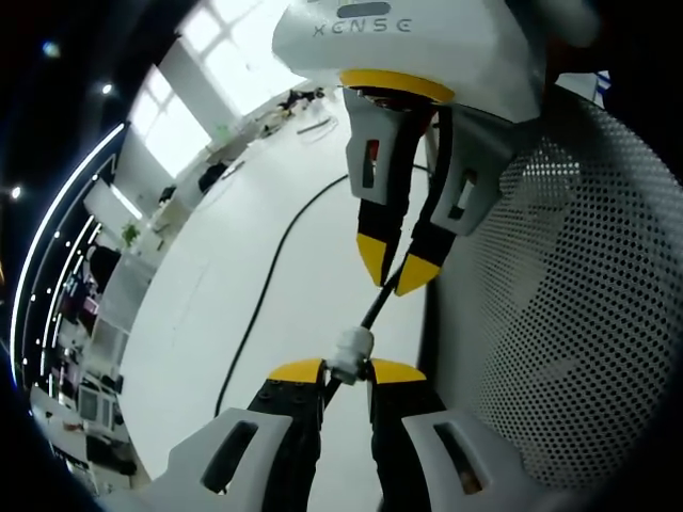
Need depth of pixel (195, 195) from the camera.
1351 mm
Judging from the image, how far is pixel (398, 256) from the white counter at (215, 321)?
381 mm
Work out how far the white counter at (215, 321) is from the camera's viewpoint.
400 mm
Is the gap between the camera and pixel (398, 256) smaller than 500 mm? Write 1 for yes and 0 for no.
1
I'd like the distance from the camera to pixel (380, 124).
90 mm
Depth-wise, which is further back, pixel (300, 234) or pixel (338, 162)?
pixel (338, 162)
